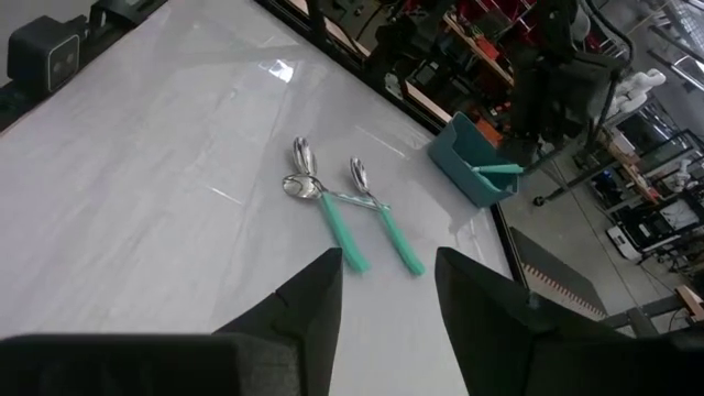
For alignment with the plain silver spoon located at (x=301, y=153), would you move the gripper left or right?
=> Left.
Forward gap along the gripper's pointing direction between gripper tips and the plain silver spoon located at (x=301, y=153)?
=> 34 cm.
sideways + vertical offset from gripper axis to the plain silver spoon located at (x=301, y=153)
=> Left: 8 cm and down: 5 cm.
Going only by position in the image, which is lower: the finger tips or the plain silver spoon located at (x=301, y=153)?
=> The finger tips.
